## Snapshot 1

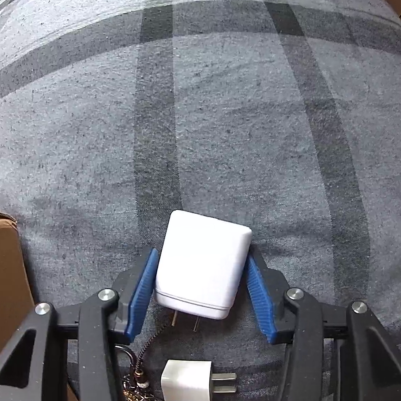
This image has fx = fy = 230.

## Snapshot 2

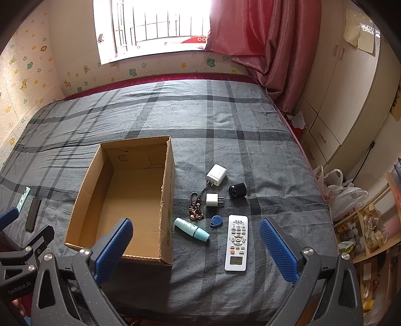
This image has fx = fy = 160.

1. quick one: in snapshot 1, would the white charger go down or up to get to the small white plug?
down
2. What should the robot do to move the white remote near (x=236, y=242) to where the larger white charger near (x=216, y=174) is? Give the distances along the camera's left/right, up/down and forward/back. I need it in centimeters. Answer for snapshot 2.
3.4cm left, 15.2cm up and 11.3cm forward
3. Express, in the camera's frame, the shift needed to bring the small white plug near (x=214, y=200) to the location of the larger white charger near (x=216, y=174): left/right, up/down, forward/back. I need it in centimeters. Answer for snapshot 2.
1.0cm right, 6.2cm up and 4.8cm forward
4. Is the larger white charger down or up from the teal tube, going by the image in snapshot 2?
up
